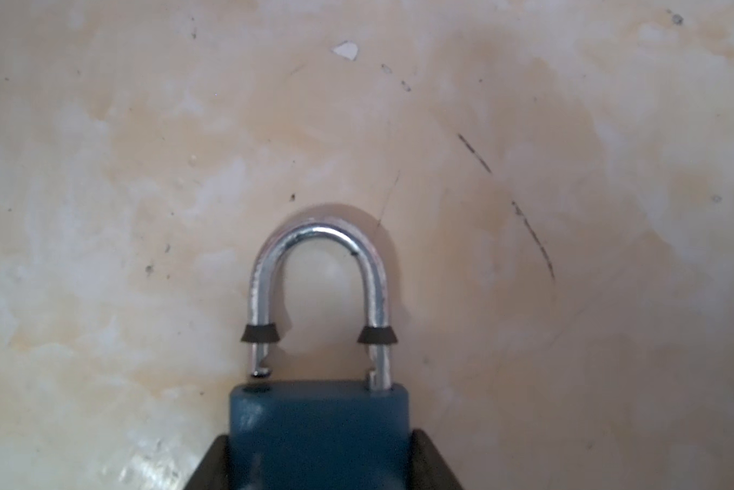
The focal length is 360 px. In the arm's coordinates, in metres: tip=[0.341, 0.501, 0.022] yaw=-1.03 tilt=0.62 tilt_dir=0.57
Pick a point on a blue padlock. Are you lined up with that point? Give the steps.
Blue padlock: at (316, 436)
Spot straight below the gripper: (310, 460)
Gap right in the image ≈ 0.001 m
Gap up in the image ≈ 0.010 m
Image right, in the arm's axes = (cos(yaw), sin(yaw)) = (cos(-1.03), sin(-1.03)) = (0.515, -0.857)
Image up, in the arm's axes = (-sin(yaw), cos(yaw)) = (0.857, 0.515)
Move = gap right × image right + gap up × image up = 0.001 × (0.515, -0.857) + 0.010 × (0.857, 0.515) = (0.009, 0.004) m
Target = tip + move = (0.341, 0.501) + (0.009, 0.004) = (0.350, 0.505) m
Length of the move = √(0.009² + 0.004²) = 0.010 m
Lined up (within 0.02 m)? 0.010 < 0.02, so yes
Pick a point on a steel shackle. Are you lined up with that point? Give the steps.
Steel shackle: at (334, 228)
Spot straight below the gripper: (310, 460)
Gap right in the image ≈ 0.006 m
Gap up in the image ≈ 0.057 m
Image right, in the arm's axes = (cos(yaw), sin(yaw)) = (cos(-1.03), sin(-1.03)) = (0.515, -0.857)
Image up, in the arm's axes = (-sin(yaw), cos(yaw)) = (0.857, 0.515)
Move = gap right × image right + gap up × image up = 0.006 × (0.515, -0.857) + 0.057 × (0.857, 0.515) = (0.052, 0.024) m
Target = tip + move = (0.341, 0.501) + (0.052, 0.024) = (0.393, 0.525) m
Length of the move = √(0.052² + 0.024²) = 0.057 m
Lined up (within 0.02 m)? 0.057 ≥ 0.02, so no
